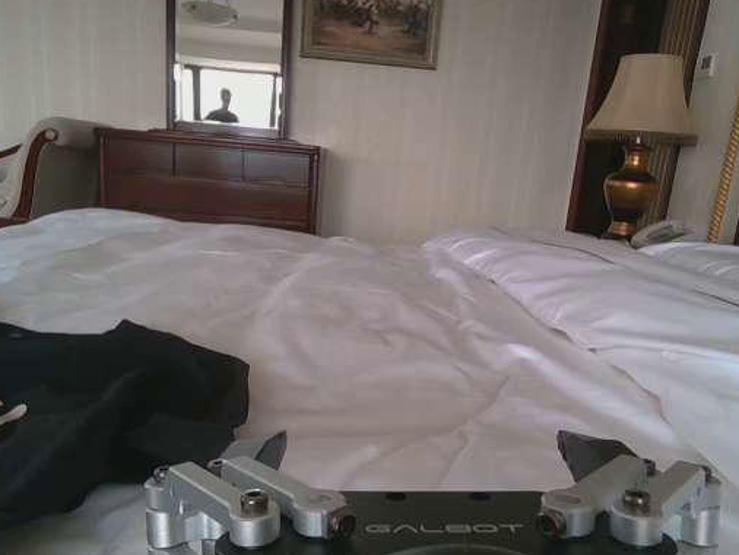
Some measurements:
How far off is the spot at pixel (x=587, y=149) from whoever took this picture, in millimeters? 3402 millimeters
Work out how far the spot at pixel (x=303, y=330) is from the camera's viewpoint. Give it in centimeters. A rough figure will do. 70 centimeters
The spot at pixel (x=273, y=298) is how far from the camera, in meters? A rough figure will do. 0.83 meters
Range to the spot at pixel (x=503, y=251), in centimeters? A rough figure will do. 120 centimeters
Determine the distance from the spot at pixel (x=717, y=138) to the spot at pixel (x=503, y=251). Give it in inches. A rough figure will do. 57 inches
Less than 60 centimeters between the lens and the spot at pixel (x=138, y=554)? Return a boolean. true
